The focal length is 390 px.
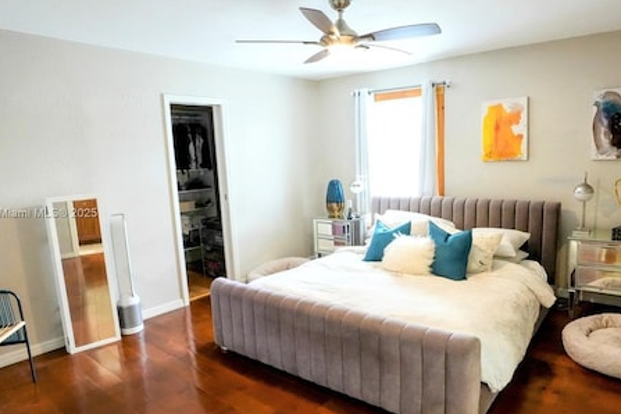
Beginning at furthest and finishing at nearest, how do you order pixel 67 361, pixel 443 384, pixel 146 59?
1. pixel 146 59
2. pixel 67 361
3. pixel 443 384

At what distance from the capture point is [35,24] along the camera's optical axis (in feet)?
10.2

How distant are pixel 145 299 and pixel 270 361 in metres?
1.83

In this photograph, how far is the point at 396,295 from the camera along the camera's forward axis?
2.63 m

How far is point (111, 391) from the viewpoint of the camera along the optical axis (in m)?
2.80

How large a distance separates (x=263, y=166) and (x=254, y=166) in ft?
0.40

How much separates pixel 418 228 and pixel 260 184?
2.12 meters

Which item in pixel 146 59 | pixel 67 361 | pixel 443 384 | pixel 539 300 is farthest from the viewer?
pixel 146 59

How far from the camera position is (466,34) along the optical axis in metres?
3.21

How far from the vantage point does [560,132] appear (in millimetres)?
3379

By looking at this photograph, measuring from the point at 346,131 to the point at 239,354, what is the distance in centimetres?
308

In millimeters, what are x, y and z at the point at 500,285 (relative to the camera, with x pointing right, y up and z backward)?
(1389, -571, -2649)

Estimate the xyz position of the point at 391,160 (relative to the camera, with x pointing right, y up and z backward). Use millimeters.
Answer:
(998, 562, -4627)

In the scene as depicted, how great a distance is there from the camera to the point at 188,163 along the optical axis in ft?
17.2

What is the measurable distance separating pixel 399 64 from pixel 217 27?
2.10 metres

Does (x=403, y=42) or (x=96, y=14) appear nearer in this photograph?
(x=96, y=14)

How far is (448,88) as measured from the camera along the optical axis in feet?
13.3

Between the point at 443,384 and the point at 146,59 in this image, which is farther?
the point at 146,59

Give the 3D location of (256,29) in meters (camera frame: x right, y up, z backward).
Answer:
(-0.40, 1.39, -3.17)

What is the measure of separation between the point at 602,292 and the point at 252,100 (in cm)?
408

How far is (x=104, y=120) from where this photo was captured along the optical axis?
3693mm

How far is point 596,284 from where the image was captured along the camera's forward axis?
303 cm

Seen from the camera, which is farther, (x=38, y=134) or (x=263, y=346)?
(x=38, y=134)
